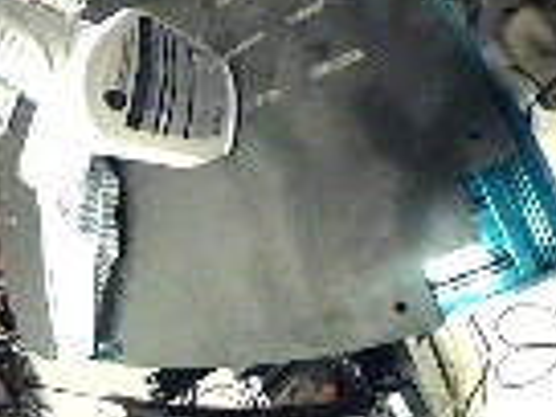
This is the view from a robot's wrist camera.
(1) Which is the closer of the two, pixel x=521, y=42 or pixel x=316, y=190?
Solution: pixel x=316, y=190
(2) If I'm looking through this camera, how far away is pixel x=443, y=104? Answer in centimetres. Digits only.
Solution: 18.1
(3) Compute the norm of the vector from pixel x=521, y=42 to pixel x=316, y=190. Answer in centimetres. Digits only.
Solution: 107.2
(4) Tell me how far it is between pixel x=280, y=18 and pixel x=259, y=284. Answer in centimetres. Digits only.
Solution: 23.5
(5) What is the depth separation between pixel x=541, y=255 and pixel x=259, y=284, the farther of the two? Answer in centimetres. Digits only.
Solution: 10.1
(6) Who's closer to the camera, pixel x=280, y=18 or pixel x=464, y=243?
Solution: pixel x=464, y=243
